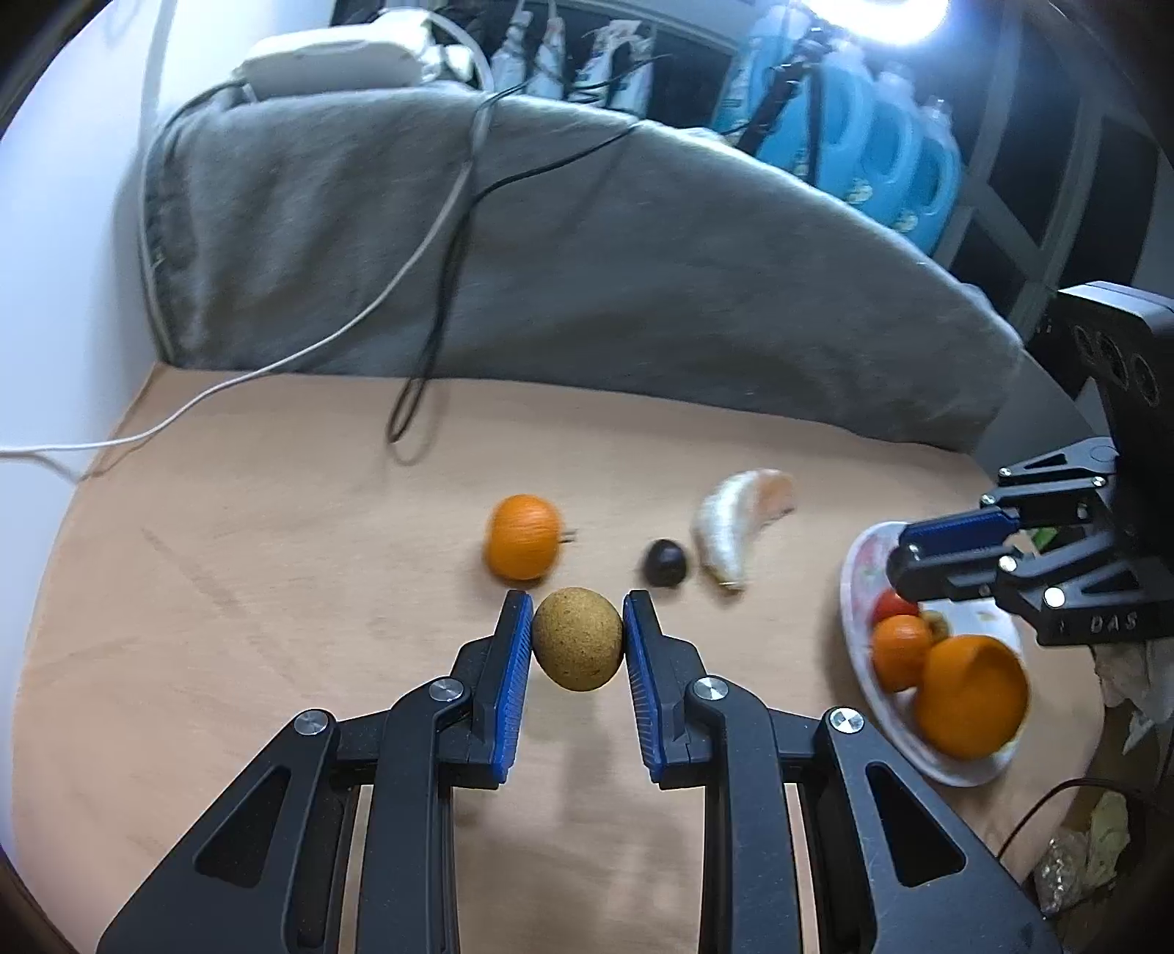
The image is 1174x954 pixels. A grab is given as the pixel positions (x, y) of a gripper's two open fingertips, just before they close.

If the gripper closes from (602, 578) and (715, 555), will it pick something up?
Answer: No

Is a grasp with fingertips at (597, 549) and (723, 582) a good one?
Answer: No

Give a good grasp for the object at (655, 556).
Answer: [[648, 514], [680, 627]]

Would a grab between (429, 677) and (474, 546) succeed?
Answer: No

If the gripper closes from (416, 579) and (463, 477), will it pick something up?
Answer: No

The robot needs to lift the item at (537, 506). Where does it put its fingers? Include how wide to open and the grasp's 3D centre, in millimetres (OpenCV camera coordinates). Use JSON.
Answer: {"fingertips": [[463, 536], [578, 561]], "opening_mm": 53, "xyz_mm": [-26, 27, 200]}

